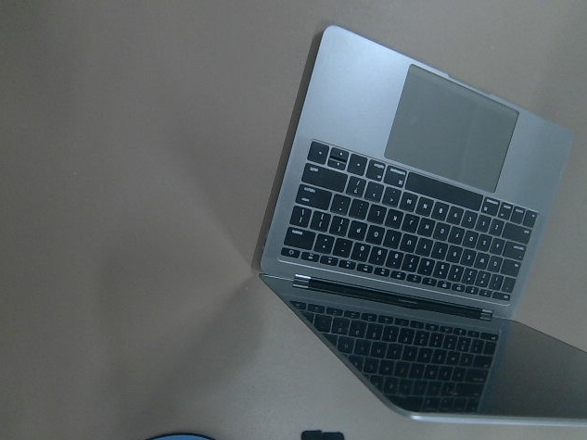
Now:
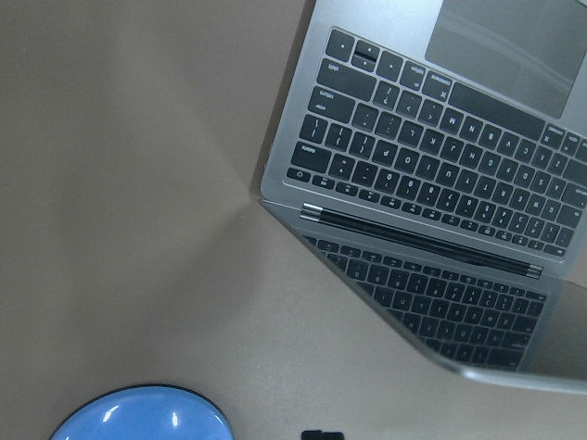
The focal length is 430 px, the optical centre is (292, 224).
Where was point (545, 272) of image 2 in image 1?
[495, 315]
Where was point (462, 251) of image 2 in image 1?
[425, 303]
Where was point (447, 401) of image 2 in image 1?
[423, 430]
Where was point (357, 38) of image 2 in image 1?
[331, 146]
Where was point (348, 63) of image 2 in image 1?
[325, 165]
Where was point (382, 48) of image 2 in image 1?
[351, 152]
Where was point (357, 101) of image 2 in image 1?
[333, 192]
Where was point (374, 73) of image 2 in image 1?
[345, 171]
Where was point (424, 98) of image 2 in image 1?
[385, 186]
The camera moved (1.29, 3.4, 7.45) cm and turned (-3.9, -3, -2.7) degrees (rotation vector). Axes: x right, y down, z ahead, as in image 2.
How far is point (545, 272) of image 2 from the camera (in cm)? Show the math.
In image 1: (495, 315)
Lens distortion: small
Without the rotation = (495, 315) rotated by (3.9, 3, 2.7) degrees = (516, 297)
Shift in x = 516 − 545 = -29 px
Pixels from centre = 516 − 292 = 224 px
Depth = (focal length × move right − pixels from centre × move ahead) / shift = (430 × 1.29 − 224 × 7.45) / (-29) = (554.7 − 1668.8) / (-29) = -1114.1 / (-29) = 38.4 cm
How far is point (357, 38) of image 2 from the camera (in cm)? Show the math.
In image 1: (331, 146)
Lens distortion: small
Without the rotation = (331, 146) rotated by (3.9, 3, 2.7) degrees = (359, 117)
Shift in y = 117 − 38 = 79 px
Pixels from centre = 117 − 224 = -107 px
Depth = (focal length × move down − pixels from centre × move ahead) / shift = (430 × 3.4 − (-107) × 7.45) / 79 = (1462 − (-797.15)) / 79 = 2259.15 / 79 = 28.6 cm
